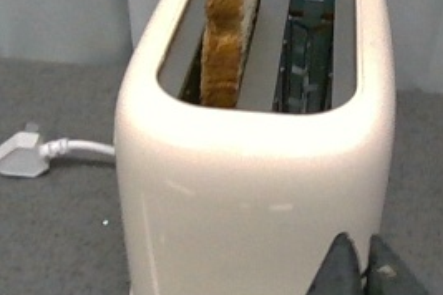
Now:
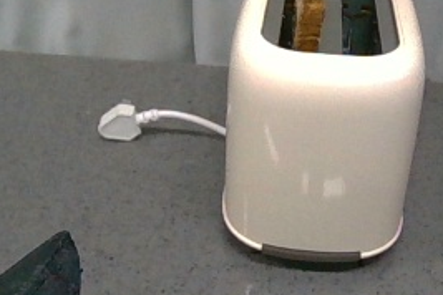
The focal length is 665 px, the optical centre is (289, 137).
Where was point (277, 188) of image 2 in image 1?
[187, 284]
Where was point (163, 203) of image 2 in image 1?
[62, 270]
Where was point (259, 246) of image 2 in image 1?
out of view
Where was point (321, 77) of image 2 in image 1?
[235, 144]
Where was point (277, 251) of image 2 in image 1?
out of view
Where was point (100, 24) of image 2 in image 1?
[18, 19]
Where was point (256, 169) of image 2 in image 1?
[157, 259]
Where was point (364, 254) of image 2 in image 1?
out of view
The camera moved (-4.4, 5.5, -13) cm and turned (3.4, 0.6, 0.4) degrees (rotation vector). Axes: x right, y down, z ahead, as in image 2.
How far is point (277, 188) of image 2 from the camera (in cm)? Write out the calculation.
Same point in image 1: (187, 284)
Lens distortion: small
With the camera's turn undone = (187, 284) rotated by (-3.4, -0.6, -0.4) degrees = (179, 327)
Parallax in y = 327 − 188 = 139 px
Pixels from centre = 327 − 137 = 190 px
Depth = (focal length × move down − pixels from centre × move ahead) / parallax = (665 × 5.5 − 190 × (-13)) / 139 = (3657.5 − (-2470)) / 139 = 6127.5 / 139 = 44.1 cm
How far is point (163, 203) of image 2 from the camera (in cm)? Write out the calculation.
Same point in image 1: (62, 270)
Lens distortion: small
With the camera's turn undone = (62, 270) rotated by (-3.4, -0.6, -0.4) degrees = (52, 314)
Parallax in x = 52 − 163 = -111 px
Pixels from centre = 52 − 289 = -237 px
Depth = (focal length × move right − pixels from centre × move ahead) / parallax = (665 × (-4.4) − (-237) × (-13)) / (-111) = (-2926 − 3081) / (-111) = -6007 / (-111) = 54.1 cm
